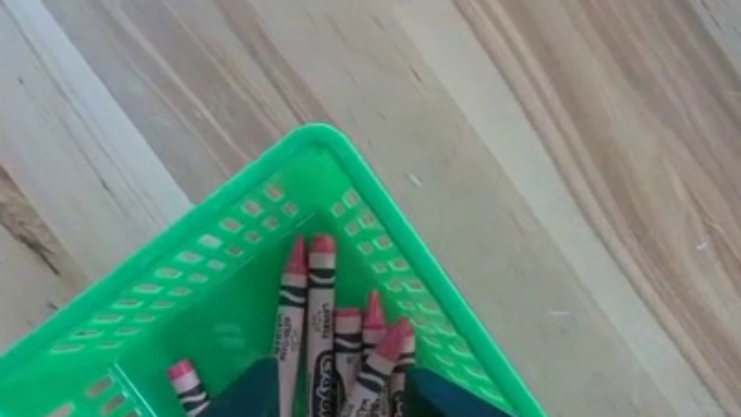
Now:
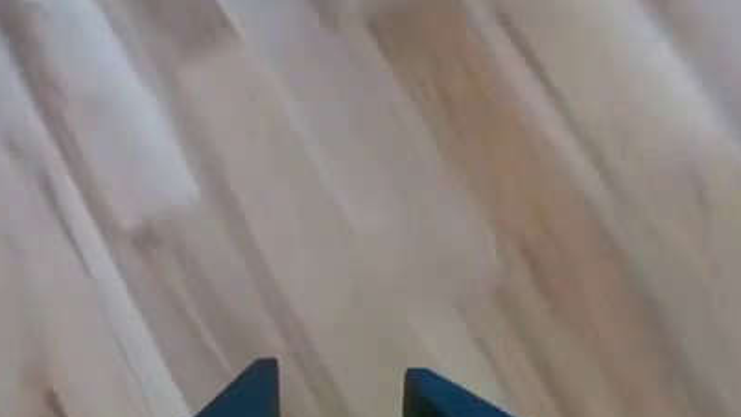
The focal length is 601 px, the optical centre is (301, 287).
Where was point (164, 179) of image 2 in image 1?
out of view
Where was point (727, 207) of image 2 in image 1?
out of view
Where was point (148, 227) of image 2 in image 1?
out of view
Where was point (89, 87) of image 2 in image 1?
out of view
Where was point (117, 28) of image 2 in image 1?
out of view
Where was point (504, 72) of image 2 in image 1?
out of view
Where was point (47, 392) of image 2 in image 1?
out of view
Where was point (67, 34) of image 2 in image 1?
out of view
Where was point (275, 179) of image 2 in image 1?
out of view
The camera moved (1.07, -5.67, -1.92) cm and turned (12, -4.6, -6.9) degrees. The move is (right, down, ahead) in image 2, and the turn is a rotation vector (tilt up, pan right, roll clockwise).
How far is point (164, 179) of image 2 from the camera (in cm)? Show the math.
Match in image 1: out of view, so can't triangulate
Depth: about 23.8 cm
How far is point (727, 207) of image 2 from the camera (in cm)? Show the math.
Match in image 1: out of view, so can't triangulate
Depth: about 21.1 cm
